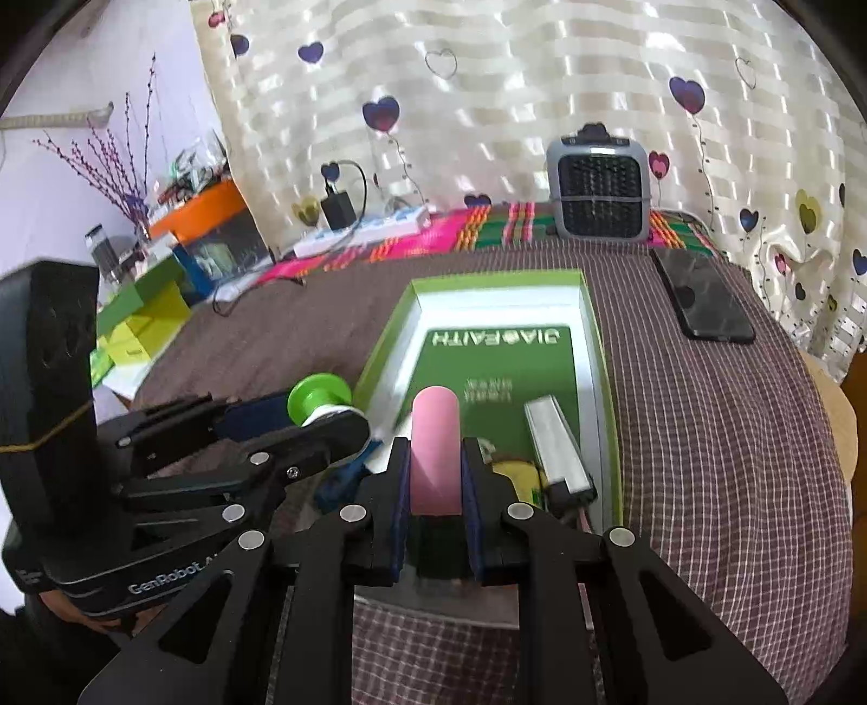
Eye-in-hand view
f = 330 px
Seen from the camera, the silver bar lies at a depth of 16 cm.
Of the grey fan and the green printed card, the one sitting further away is the grey fan.
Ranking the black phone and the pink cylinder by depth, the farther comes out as the black phone.
